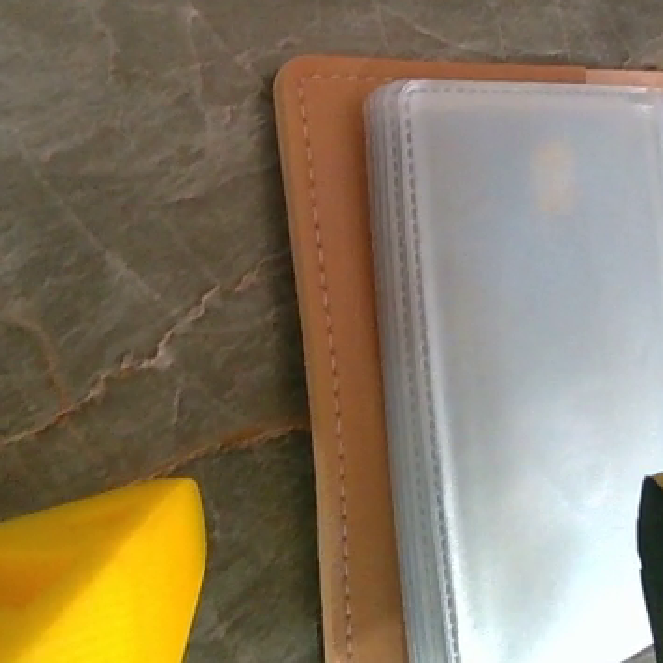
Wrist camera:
TCP lateral offset to the card holder at (620,318): Right 35 mm
axial distance tip to the card holder at (620,318): 38 mm
the card holder at (620,318) vertical offset from gripper line, end-effector frame: Up 6 mm
